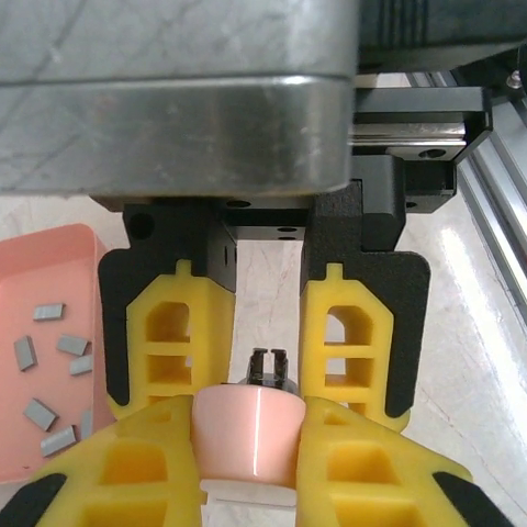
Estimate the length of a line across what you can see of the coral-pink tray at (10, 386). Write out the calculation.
Physical span ≈ 18.3 cm
Opposite edges: (3, 241), (15, 480)
Span in the image = sqrt((15 - 3)^2 + (480 - 241)^2) = 239 px
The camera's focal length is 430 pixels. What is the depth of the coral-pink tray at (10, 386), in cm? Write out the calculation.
Distance from the camera = focal length * physical span / span in the image = 430 * 18.3 / 239 = 32.9 cm
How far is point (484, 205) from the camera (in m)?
0.322
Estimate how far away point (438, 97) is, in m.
0.097
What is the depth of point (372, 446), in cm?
7.0
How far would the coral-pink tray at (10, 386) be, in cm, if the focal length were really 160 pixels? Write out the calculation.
Distance from the camera = focal length * physical span / span in the image = 160 * 18.3 / 239 = 12.3 cm
